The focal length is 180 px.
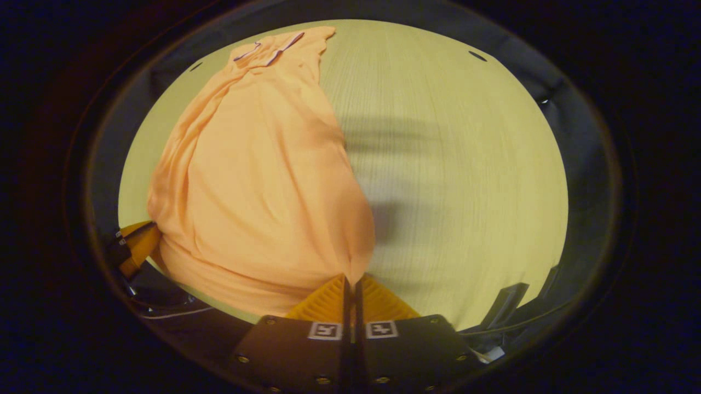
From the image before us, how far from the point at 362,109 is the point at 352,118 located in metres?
0.016

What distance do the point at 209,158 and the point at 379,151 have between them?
175mm

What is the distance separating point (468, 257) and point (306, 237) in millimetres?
142

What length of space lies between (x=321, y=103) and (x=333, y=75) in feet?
0.200

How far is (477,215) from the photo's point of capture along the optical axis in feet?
0.426

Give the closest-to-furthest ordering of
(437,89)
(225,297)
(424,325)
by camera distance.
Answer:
(424,325)
(225,297)
(437,89)

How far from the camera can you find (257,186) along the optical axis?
0.135 metres

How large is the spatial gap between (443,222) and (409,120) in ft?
0.359

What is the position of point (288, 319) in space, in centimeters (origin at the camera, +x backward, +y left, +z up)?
(-6.4, 3.2, -6.7)

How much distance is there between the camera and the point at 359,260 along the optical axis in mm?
129

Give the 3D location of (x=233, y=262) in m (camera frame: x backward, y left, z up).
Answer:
(-0.129, 0.112, -0.066)

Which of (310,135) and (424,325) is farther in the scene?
(310,135)

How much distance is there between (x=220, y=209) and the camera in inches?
5.27

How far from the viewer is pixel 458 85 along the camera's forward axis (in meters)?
0.152

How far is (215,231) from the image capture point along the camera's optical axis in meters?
0.131

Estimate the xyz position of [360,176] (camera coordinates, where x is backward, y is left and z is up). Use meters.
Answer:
(-0.137, -0.007, 0.022)

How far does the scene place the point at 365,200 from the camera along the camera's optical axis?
5.30 inches

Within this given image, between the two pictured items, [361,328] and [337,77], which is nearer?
[361,328]

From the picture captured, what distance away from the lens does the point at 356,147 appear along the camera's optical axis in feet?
0.460

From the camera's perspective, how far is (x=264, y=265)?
0.128 metres

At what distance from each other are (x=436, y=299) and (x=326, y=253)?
0.364 feet

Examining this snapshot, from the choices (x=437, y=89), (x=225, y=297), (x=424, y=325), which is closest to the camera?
(x=424, y=325)
